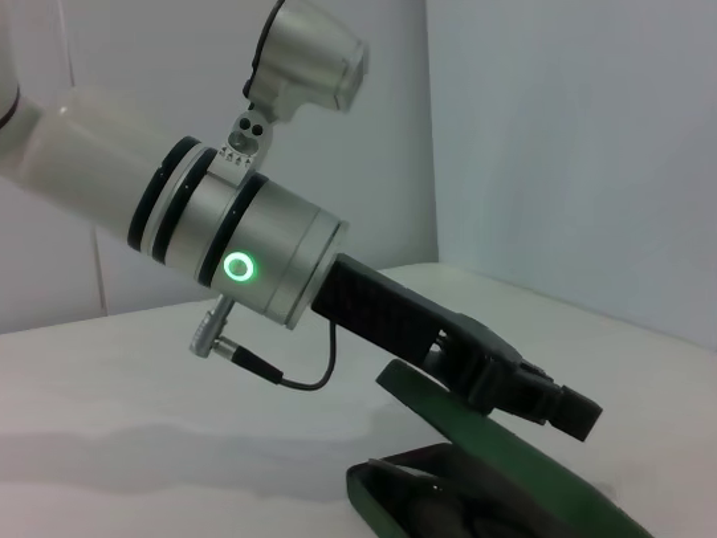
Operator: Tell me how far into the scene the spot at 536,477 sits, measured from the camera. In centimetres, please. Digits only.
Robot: 34.6
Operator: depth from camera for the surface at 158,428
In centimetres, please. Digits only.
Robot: 52.5
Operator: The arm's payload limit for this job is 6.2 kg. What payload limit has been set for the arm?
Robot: The payload limit is 6.2 kg.
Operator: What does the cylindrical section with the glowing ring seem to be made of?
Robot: It seems to be made of silvery metal.
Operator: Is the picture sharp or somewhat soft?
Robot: It is somewhat soft, with fine details looking smeared.
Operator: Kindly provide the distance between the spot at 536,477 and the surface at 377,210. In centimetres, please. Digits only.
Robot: 59.8
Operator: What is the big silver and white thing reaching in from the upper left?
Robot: It is a robot arm.
